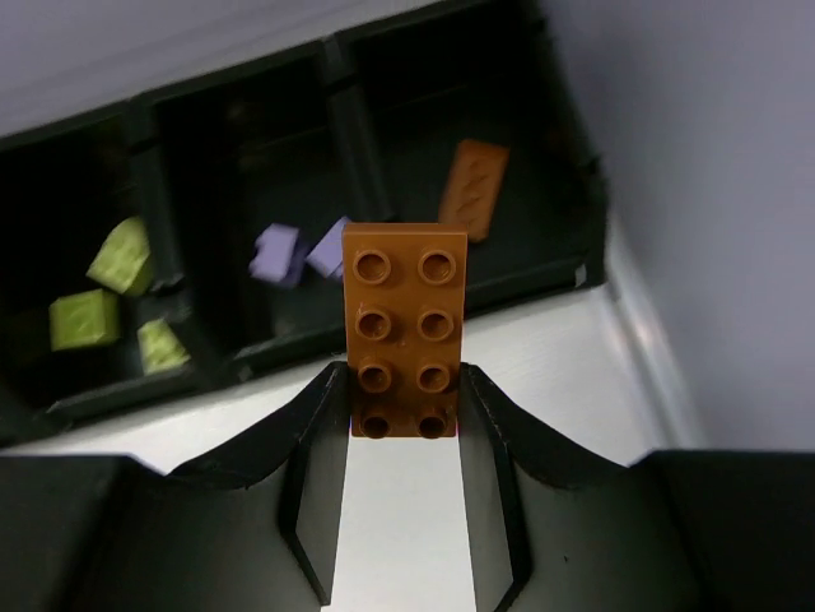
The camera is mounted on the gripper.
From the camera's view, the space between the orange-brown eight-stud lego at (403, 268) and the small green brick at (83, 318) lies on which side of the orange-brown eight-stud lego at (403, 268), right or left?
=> Left
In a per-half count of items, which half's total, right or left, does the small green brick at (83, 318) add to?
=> Left
